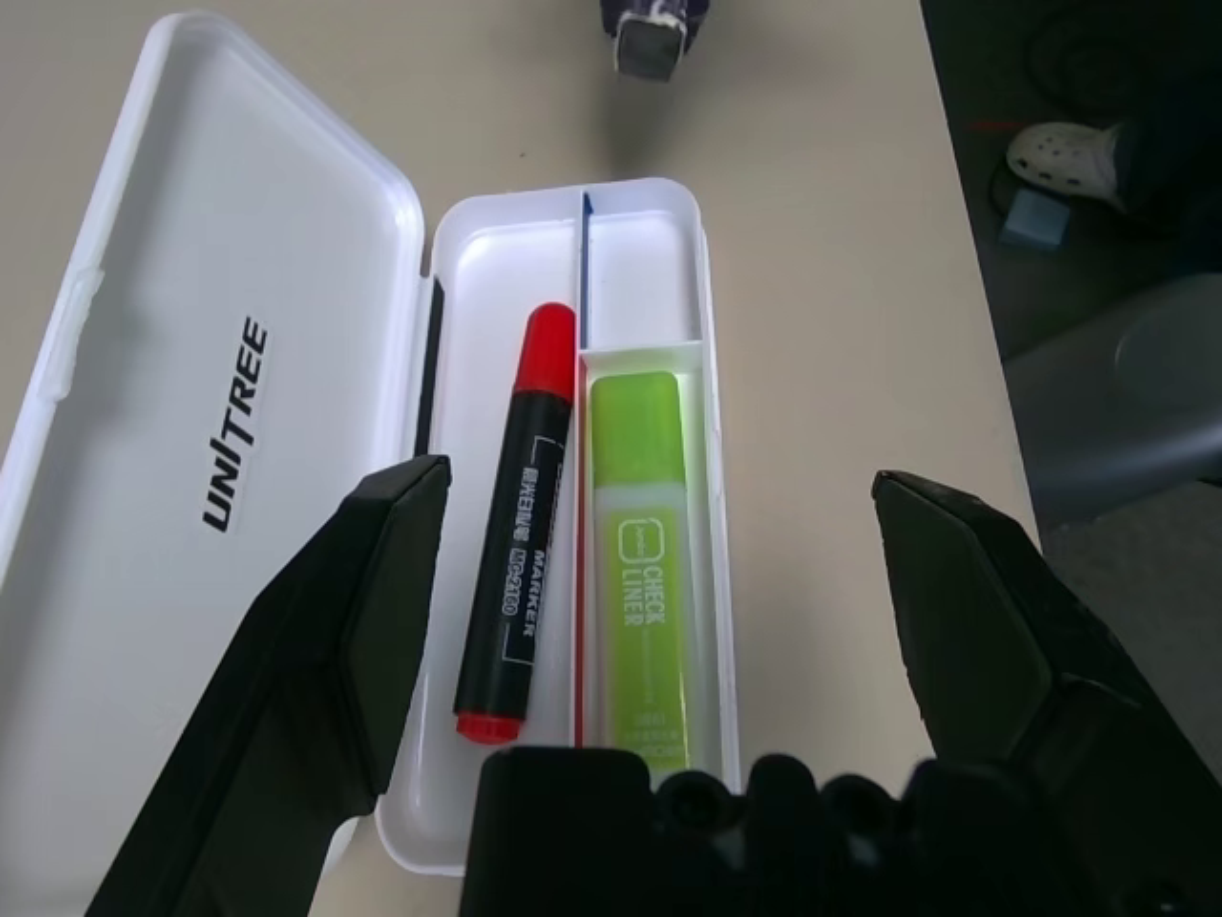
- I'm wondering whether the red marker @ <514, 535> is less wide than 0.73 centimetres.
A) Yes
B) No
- B
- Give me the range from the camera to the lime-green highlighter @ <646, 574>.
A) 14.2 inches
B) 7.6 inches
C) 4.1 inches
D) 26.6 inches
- B
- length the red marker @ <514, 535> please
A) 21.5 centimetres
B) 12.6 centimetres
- B
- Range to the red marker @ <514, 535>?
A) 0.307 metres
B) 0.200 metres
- B
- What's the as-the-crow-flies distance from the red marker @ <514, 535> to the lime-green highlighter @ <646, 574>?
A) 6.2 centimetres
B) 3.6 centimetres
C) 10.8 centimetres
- B
